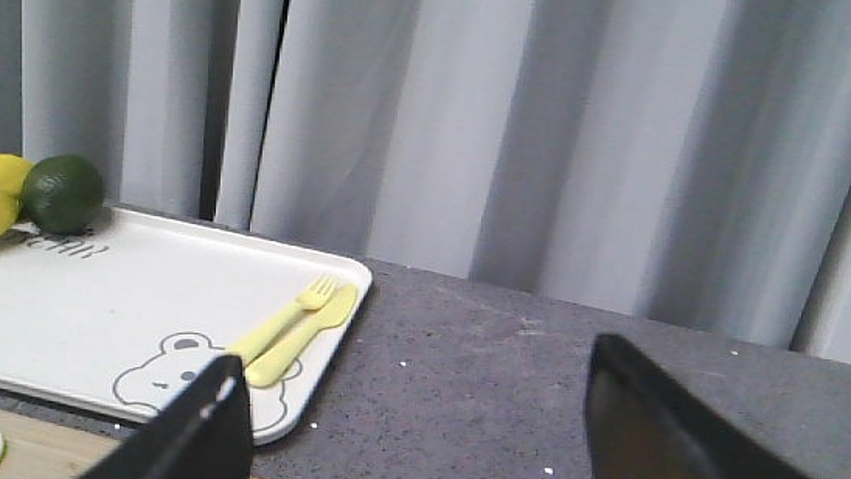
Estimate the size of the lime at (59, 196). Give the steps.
Physical size ~ 6.8 cm
Opposite edges: (34, 222), (92, 164)
Size in pixels = sqrt((92 - 34)**2 + (222 - 164)**2) = 82 px
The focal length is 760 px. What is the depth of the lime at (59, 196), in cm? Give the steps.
Depth = focal length * physical size / size in pixels = 760 * 6.8 / 82 = 63.0 cm
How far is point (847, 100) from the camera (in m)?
0.628
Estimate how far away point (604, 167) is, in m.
0.701
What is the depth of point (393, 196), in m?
0.753
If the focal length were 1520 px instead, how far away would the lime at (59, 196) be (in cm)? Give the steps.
Depth = focal length * physical size / size in pixels = 1520 * 6.8 / 82 = 126.0 cm
